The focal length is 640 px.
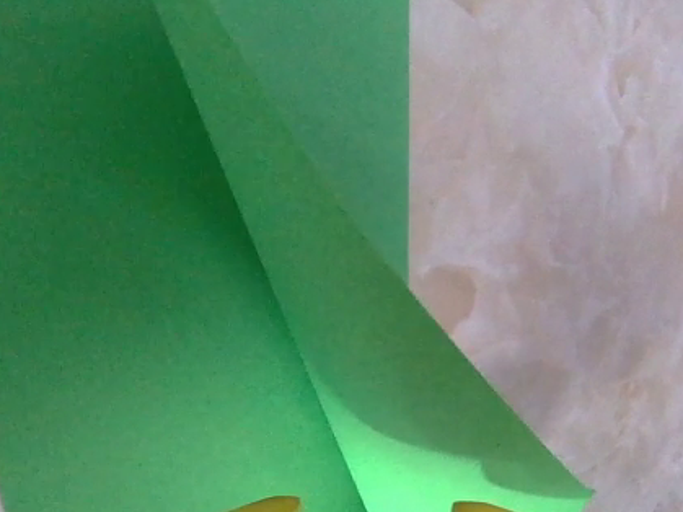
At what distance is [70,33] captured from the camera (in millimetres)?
99

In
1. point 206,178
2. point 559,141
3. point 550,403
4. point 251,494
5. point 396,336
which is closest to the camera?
point 396,336

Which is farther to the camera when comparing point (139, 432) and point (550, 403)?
point (550, 403)

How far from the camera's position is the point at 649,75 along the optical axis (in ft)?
0.744

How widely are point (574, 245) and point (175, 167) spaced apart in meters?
0.151

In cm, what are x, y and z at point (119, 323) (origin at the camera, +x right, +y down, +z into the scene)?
(-3.8, 1.2, 11.3)

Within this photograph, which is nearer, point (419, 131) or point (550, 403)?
point (419, 131)

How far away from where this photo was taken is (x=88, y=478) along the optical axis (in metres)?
0.114

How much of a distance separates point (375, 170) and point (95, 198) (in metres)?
0.064

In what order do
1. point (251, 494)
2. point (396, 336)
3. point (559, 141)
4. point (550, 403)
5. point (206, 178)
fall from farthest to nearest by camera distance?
point (550, 403) → point (559, 141) → point (251, 494) → point (206, 178) → point (396, 336)

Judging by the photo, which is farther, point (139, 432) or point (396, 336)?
point (139, 432)

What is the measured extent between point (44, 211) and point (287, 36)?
0.055 m

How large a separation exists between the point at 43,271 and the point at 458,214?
0.342ft

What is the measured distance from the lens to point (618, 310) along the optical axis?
25.3 cm

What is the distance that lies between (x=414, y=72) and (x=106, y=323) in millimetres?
87

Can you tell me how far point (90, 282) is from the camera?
10.8 cm

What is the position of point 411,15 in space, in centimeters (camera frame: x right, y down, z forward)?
(1.6, -5.3, 14.5)

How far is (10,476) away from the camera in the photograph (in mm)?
106

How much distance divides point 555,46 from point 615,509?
0.234 metres

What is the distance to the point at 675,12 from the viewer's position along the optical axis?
0.753 feet

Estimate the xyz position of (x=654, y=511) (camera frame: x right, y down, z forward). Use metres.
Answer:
(0.179, 0.145, 0.347)

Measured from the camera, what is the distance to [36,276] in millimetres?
102

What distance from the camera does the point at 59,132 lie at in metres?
0.100
